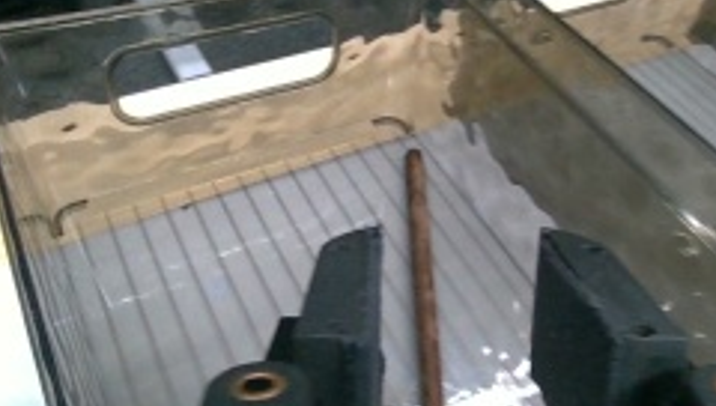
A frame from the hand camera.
Question: is the brown chopstick @ (428, 332) further away than 0.09 metres from cam
Write 1 for yes and 0 for no.
Answer: 1

Question: what depth is the spot at pixel (511, 305) at
Answer: About 0.230 metres from the camera.

Question: What's the straight distance from the spot at pixel (162, 183) over to the brown chopstick @ (428, 332)?
Answer: Just about 0.118 metres.

Question: distance camera the spot at pixel (675, 46)
Answer: Maybe 0.355 metres.

Question: How far is it from the spot at pixel (371, 201) over to the spot at pixel (675, 46)?
Answer: Estimated: 0.215 metres.

